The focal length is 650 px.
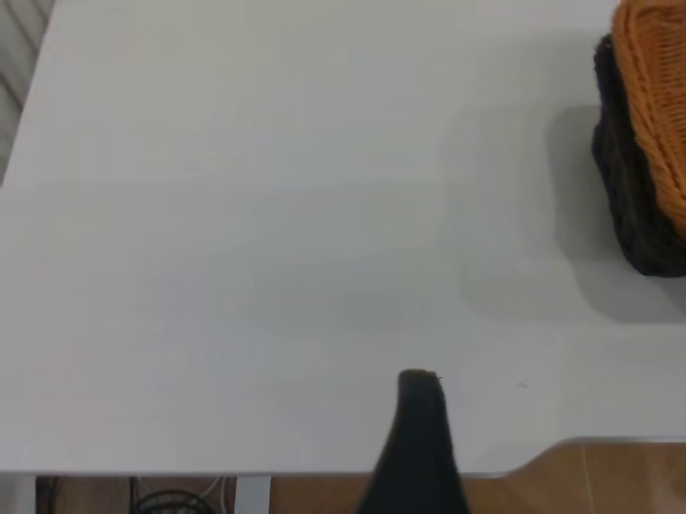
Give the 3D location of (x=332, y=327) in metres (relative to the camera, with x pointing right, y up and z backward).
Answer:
(-0.014, -0.048, -0.506)

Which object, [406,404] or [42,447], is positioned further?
[42,447]

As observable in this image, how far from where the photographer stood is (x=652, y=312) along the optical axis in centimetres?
51.0

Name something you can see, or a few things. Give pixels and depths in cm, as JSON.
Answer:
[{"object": "table leg", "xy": [253, 496], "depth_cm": 128.4}, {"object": "baskets", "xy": [643, 162], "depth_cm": 45.6}]

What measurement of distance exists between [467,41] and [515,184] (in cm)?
16.6

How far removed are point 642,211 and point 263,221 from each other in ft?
0.95

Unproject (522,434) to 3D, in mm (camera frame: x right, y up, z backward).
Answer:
(122, -121, -470)

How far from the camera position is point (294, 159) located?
575 mm

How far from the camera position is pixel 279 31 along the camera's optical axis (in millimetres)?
641

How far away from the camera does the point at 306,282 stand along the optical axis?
1.716ft

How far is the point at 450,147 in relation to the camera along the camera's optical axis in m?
0.58

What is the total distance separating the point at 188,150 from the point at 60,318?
17.8 centimetres

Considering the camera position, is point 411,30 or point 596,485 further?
point 596,485

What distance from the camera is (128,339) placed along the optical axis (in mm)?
503

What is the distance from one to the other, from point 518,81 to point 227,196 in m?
0.29

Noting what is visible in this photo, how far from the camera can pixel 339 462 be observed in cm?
46.2

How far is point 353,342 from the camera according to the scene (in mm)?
501

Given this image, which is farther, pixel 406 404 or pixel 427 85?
pixel 427 85
